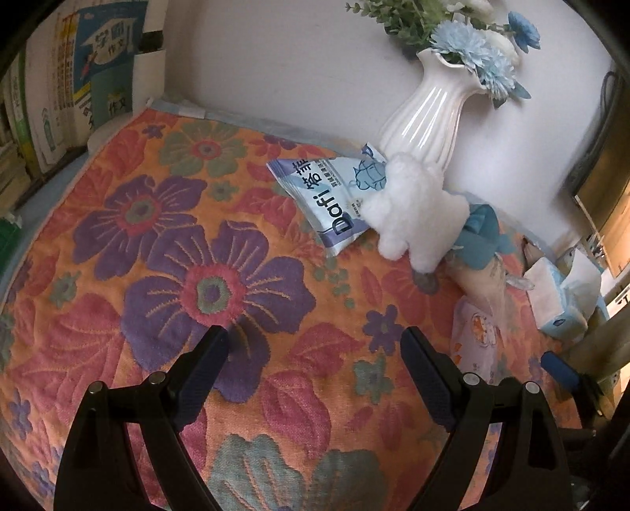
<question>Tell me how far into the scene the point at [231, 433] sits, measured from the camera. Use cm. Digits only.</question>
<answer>8.9</answer>
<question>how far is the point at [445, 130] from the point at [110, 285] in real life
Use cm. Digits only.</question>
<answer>31.3</answer>
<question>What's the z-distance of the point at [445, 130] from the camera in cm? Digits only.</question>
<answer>19.5</answer>
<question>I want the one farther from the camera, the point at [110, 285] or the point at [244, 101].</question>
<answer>point at [244, 101]</answer>
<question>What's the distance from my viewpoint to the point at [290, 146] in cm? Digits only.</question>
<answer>25.4</answer>
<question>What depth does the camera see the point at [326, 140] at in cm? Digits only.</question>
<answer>29.7</answer>
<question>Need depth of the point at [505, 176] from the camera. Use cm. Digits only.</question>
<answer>34.0</answer>
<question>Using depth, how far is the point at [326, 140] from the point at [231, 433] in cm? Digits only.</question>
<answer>32.7</answer>
